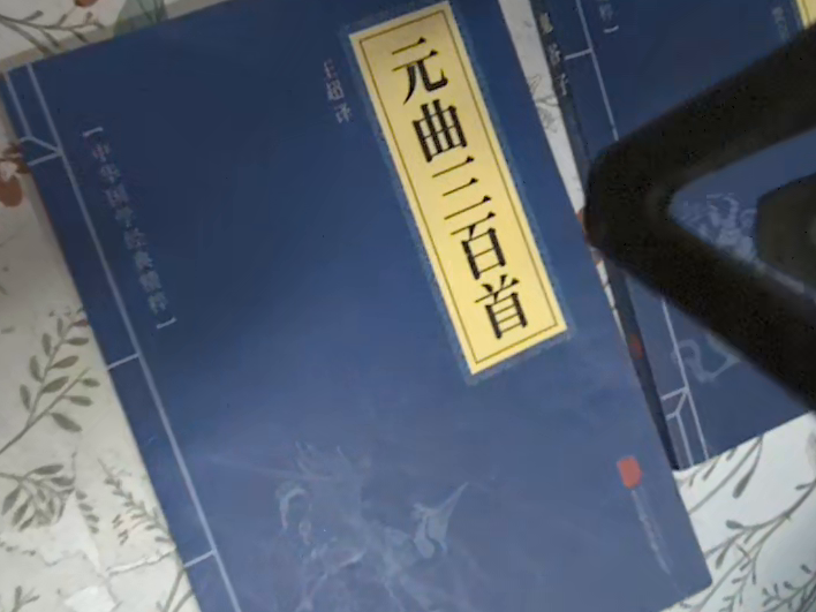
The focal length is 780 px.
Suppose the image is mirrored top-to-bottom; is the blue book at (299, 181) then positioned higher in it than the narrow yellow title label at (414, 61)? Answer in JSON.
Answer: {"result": "yes"}
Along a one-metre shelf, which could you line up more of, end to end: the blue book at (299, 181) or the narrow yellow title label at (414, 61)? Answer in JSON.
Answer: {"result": "the narrow yellow title label"}
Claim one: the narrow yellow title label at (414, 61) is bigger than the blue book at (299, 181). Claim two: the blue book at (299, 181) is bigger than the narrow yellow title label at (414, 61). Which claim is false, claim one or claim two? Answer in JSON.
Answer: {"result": "claim one"}
